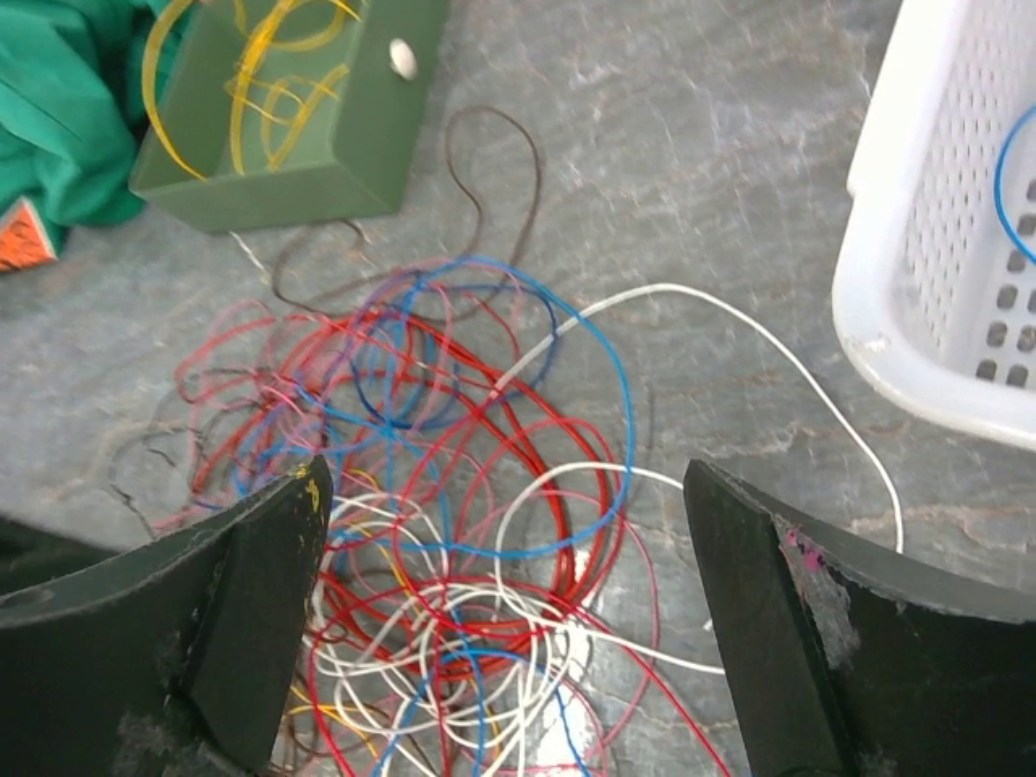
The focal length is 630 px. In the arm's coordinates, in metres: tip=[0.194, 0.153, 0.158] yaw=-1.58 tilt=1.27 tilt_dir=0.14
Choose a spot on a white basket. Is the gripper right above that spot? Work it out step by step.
White basket: at (933, 298)
Where the gripper would land: (659, 547)
Error right in the picture ≈ 0.112 m
Error up in the picture ≈ 0.070 m
Picture right, in the arm's axes = (cos(yaw), sin(yaw)) = (cos(-1.58), sin(-1.58)) = (-0.009, -1.000)
Picture up, in the arm's axes = (-sin(yaw), cos(yaw)) = (1.000, -0.009)
Move = error right * picture right + error up * picture up = 0.112 * (-0.009, -1.000) + 0.070 * (1.000, -0.009) = (0.069, -0.113) m
Goal = tip + move = (0.194, 0.153) + (0.069, -0.113) = (0.263, 0.040) m
Length of the move = sqrt(0.069^2 + (-0.113)^2) = 0.132 m
Lined up (within 0.02 m)? 0.132 >= 0.02, so no
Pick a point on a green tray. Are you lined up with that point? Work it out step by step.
Green tray: at (347, 165)
Where the gripper would land: (659, 547)
Error right in the picture ≈ -0.147 m
Error up in the picture ≈ 0.218 m
Picture right, in the arm's axes = (cos(yaw), sin(yaw)) = (cos(-1.58), sin(-1.58)) = (-0.009, -1.000)
Picture up, in the arm's axes = (-sin(yaw), cos(yaw)) = (1.000, -0.009)
Move = error right * picture right + error up * picture up = -0.147 * (-0.009, -1.000) + 0.218 * (1.000, -0.009) = (0.219, 0.145) m
Goal = tip + move = (0.194, 0.153) + (0.219, 0.145) = (0.413, 0.298) m
Length of the move = sqrt(0.219^2 + 0.145^2) = 0.263 m
Lined up (within 0.02 m)? 0.263 >= 0.02, so no
